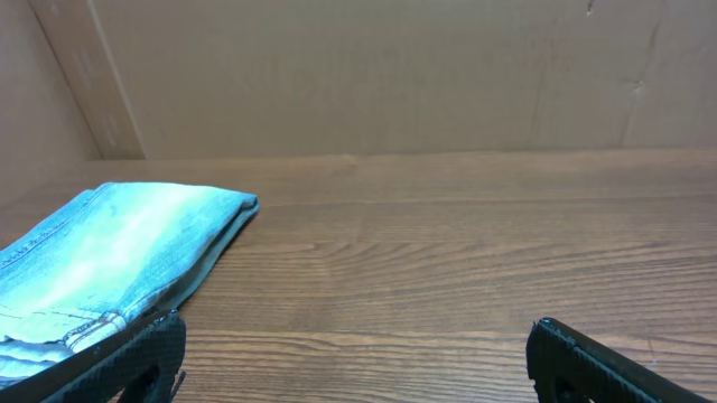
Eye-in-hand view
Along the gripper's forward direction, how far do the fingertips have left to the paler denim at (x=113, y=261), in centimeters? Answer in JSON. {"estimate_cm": 19.8}
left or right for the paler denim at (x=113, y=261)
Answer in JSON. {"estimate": "left"}
